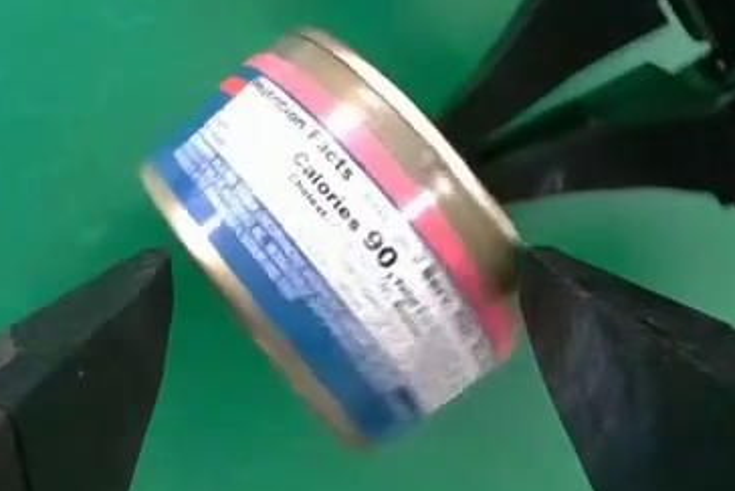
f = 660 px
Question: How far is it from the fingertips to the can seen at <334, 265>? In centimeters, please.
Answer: about 0.8 cm

